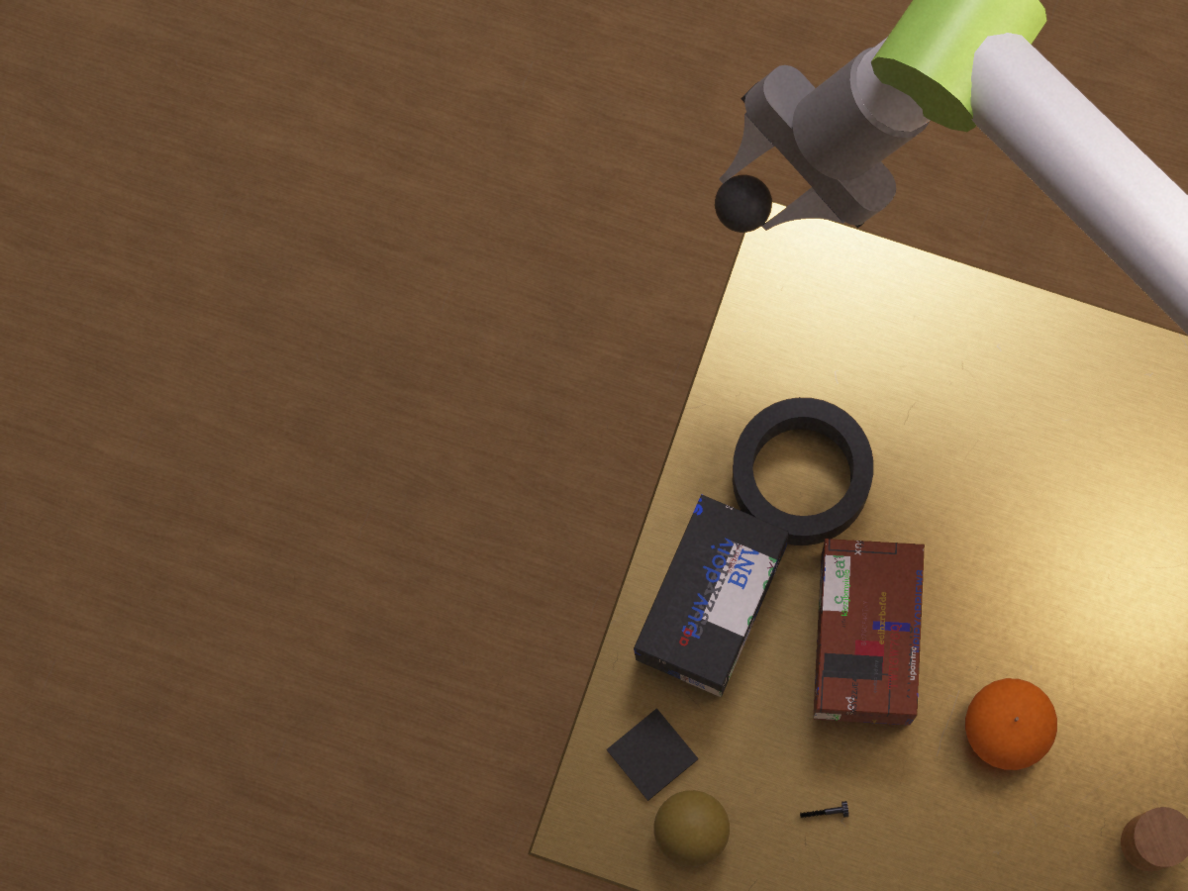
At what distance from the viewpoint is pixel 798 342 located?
7.433 ft

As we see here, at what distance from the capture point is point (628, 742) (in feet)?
7.228

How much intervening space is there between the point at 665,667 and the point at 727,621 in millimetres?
66

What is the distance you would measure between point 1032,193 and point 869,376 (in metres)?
1.038

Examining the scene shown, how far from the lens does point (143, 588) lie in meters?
3.186

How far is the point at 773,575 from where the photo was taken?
2221 mm

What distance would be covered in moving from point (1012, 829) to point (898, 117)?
619mm

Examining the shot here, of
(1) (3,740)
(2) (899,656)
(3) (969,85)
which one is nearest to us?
(3) (969,85)

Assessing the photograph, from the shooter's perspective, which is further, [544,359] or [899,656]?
[544,359]

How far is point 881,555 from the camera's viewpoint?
215.5 centimetres

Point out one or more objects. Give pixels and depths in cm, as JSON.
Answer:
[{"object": "box", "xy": [868, 632], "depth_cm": 214.5}]

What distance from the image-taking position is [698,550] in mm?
2160

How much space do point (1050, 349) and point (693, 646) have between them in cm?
37.4

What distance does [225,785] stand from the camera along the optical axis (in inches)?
123.70

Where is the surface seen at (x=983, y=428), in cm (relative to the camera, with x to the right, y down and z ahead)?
(30.0, -1.3, 224.7)

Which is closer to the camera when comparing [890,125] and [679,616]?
[890,125]

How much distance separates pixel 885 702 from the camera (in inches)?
84.04

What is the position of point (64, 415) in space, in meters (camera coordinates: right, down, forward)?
(-0.585, -0.033, 3.227)
